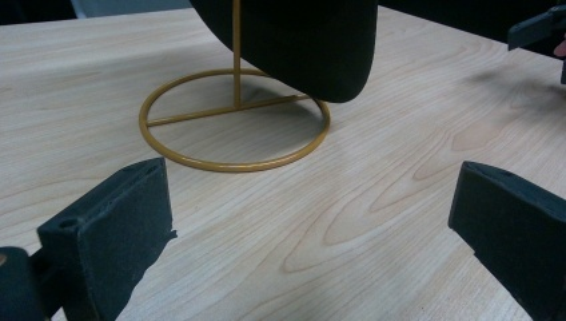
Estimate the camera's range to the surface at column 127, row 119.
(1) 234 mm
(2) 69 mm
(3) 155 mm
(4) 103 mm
(1)
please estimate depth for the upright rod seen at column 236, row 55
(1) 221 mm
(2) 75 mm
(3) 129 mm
(1)
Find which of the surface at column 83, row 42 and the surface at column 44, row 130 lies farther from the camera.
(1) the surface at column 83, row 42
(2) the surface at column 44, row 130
(1)
